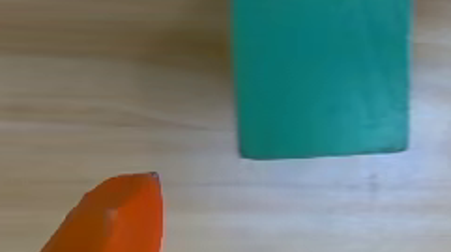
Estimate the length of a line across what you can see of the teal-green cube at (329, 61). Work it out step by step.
Real span ≈ 3.9 cm
Edges: (232, 65), (409, 59)
Span in pixels = √((409 - 232)² + (65 - 59)²) = 177 px
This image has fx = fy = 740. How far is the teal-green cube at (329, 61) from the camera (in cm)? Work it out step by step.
Depth = focal length · real span / span in pixels = 740 · 3.9 / 177 = 16.3 cm
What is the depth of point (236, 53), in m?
0.16
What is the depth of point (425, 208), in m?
0.22
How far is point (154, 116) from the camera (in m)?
0.21
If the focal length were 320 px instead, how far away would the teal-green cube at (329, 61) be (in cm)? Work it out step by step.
Depth = focal length · real span / span in pixels = 320 · 3.9 / 177 = 7.1 cm
